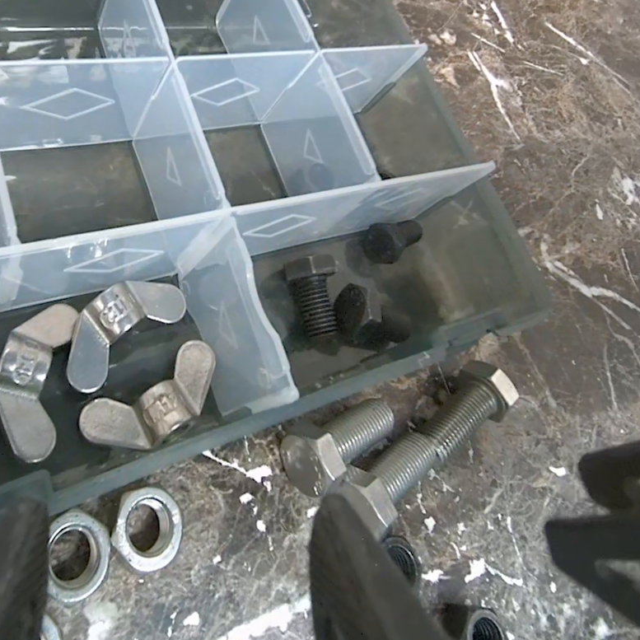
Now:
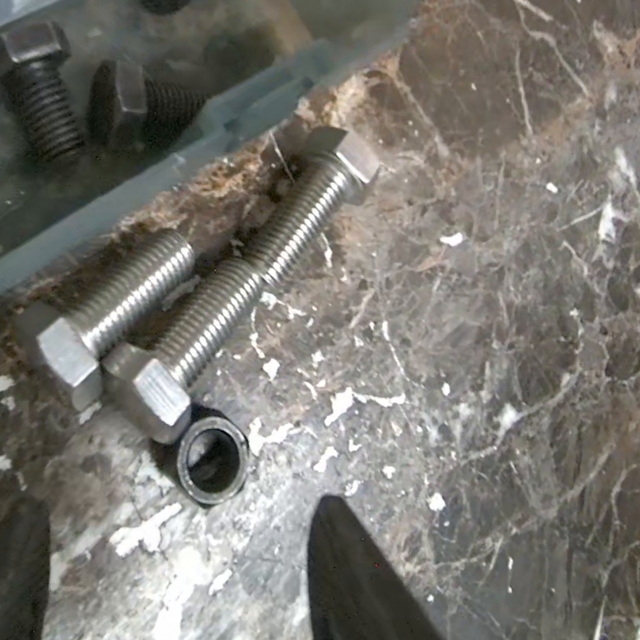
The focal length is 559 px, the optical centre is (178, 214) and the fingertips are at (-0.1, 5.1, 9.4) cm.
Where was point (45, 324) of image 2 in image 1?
[317, 436]
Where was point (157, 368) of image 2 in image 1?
[377, 487]
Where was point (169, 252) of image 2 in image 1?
[378, 416]
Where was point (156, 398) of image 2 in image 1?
[376, 508]
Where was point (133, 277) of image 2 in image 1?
[356, 425]
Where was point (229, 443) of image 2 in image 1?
[409, 562]
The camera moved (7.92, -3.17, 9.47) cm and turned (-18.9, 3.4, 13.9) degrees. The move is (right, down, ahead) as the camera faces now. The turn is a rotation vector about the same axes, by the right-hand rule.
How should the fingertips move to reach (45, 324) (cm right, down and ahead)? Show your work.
Same point in image 1: (317, 436)
Lens distortion: small
With the camera's turn undone = (317, 436) rotated by (18.9, -3.4, -13.9) degrees = (299, 209)
Parallax in x = 299 - 45 = 254 px
Pixels from centre = 299 - 178 = 121 px
Depth = (focal length × move right - pixels from centre × move ahead) / parallax = (559 × 7.92 - 121 × 9.47) / 254 = (4427.28 - 1145.87) / 254 = 3281.41 / 254 = 12.9 cm
Right of the camera = (x - centre x) × depth / focal length = (45 - 178) × 12.9 / 559 = -3.1 cm
Down from the camera = (y - centre y) × depth / focal length = (324 - 214) × 12.9 / 559 = 2.5 cm
Offset = (right, down, depth) - fingertips = (-3.1, 2.5, 12.9) - (-0.1, 5.1, 9.4) = (-3.0, -2.6, 3.5) cm
Would closing now pinch that exact spot? no
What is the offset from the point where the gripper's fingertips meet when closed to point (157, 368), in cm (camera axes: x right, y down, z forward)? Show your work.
Same point in image 1: (377, 487)
Lens distortion: small
With the camera's turn undone = (377, 487) rotated by (18.9, -3.4, -13.9) degrees = (358, 238)
Parallax in x = 358 - 157 = 201 px
Pixels from centre = 358 - 178 = 180 px
Depth = (focal length × move right - pixels from centre × move ahead) / parallax = (559 × 7.92 - 180 × 9.47) / 201 = (4427.28 - 1704.6) / 201 = 2722.68 / 201 = 13.5 cm
Right of the camera ≈ -0.5 cm
Down from the camera ≈ 3.5 cm
Offset = (right, down, depth) - fingertips = (-0.5, 3.5, 13.5) - (-0.1, 5.1, 9.4) = (-0.4, -1.6, 4.1) cm
Would closing now pinch that exact spot? no
